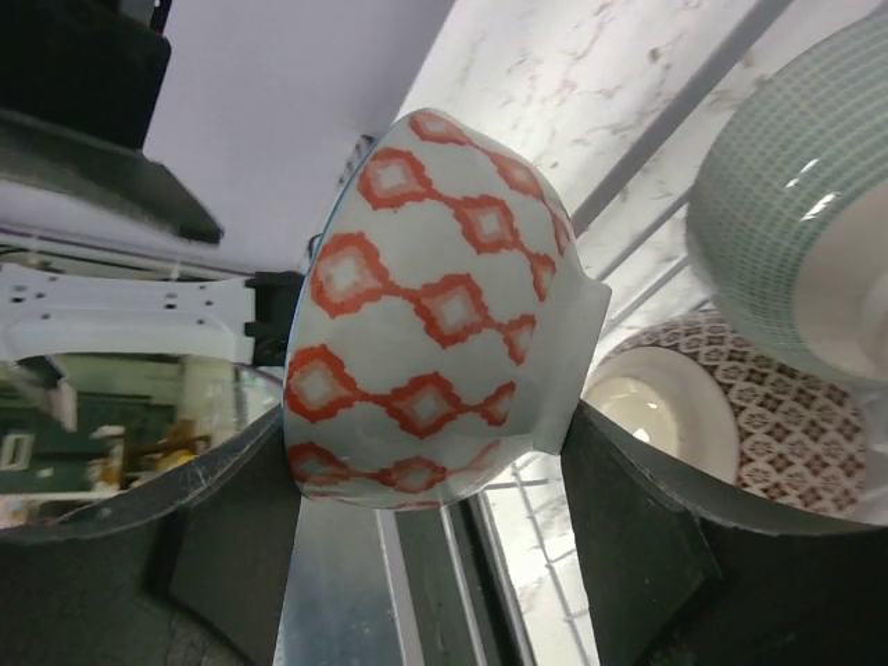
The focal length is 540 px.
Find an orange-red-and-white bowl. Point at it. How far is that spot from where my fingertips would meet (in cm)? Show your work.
Where the fingertips would meet: pixel (434, 410), depth: about 14.9 cm
Orange-red-and-white bowl: pixel (430, 305), depth: about 10.9 cm
Forward = object depth - fingertip depth = 10.9 - 14.9 = -4.0 cm
Right of the fingertips: about 0.0 cm
Down from the fingertips: about -2.6 cm
Total distance = sqrt(forward^2 + right^2 + down^2) = sqrt((-4.0)^2 + 0.0^2 + (-2.6)^2) = 4.8 cm
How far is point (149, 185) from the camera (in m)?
0.163
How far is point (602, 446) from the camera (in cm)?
10.9
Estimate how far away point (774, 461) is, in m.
0.184
